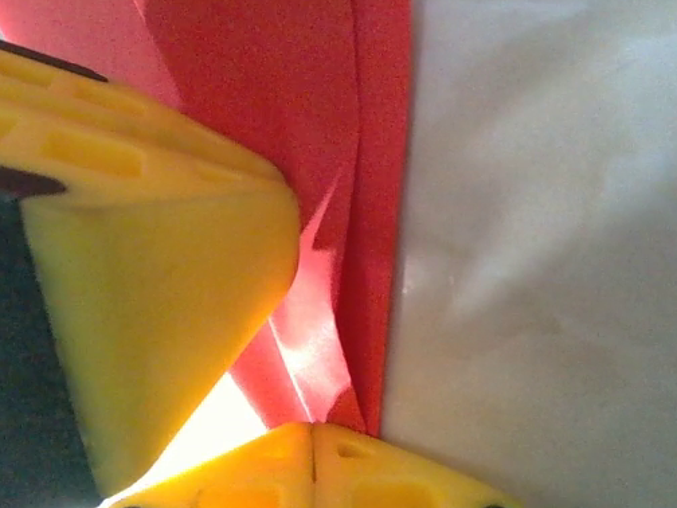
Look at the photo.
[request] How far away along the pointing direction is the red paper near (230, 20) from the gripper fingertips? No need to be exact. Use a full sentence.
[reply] In the pointing direction, the distance still to close between the jaws and the red paper near (230, 20) is 14mm.
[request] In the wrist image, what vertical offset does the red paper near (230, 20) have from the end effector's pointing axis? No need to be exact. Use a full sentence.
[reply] In the wrist view, the vertical jog that puts the tool tip in line with the red paper near (230, 20) is 69mm up.
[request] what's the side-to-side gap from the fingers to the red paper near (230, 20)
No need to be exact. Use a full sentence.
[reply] Relative to the jaws, the side-to-side position of the red paper near (230, 20) is 12mm to the left.
